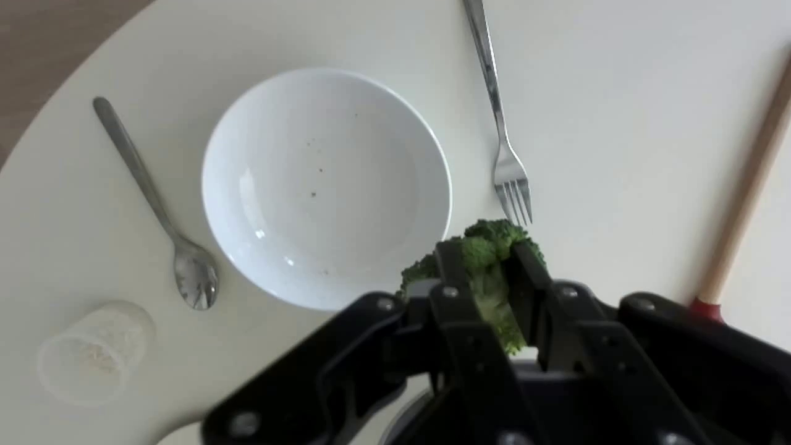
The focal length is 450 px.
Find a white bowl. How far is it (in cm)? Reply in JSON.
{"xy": [328, 178], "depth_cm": 37.4}
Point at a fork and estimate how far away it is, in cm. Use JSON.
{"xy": [511, 186], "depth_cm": 37.6}
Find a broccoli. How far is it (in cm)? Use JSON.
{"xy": [490, 235], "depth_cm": 17.3}
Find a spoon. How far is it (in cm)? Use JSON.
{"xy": [193, 261], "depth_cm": 39.5}
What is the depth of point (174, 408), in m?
0.456
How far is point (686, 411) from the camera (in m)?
0.076
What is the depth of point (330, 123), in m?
0.358
